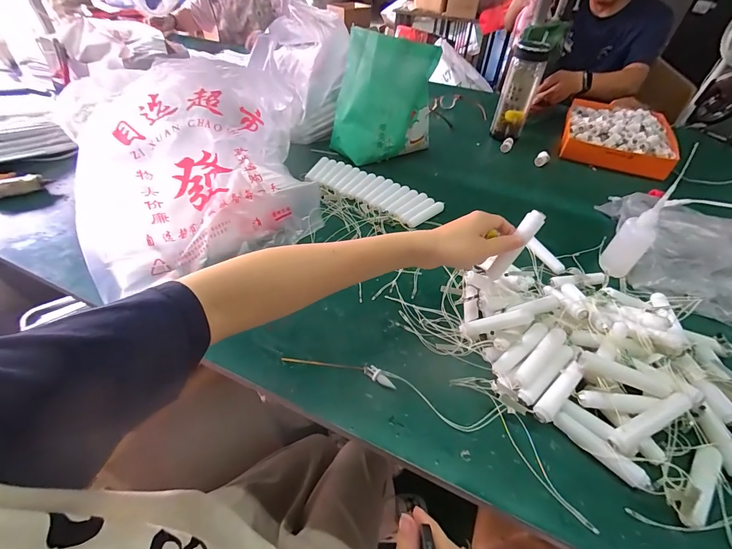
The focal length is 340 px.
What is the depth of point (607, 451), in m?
0.342
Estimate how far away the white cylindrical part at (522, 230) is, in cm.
39.4
